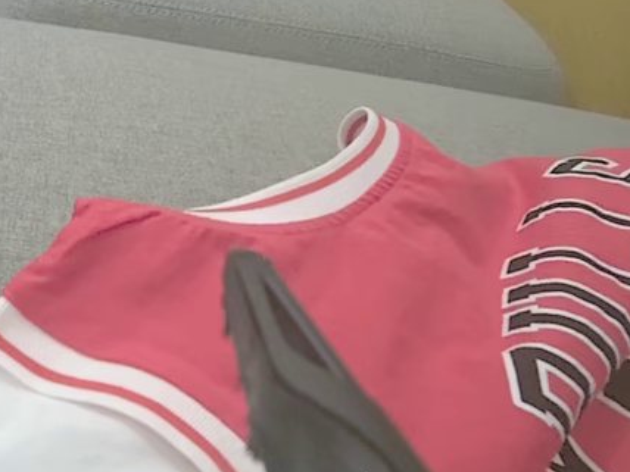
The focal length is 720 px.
Please tell me the depth of the point at (535, 62) as seen from the camera. I need it in millimeters. Answer in a sentence. Answer: I'd estimate 763 mm.
please estimate depth for the point at (264, 359)
I need it in millimeters. Tell me briefly. Answer: About 88 mm.
Identify whichever of the point at (518, 134) and the point at (521, 184) lies farther from the camera. Answer in a sentence. Answer: The point at (518, 134) is farther.
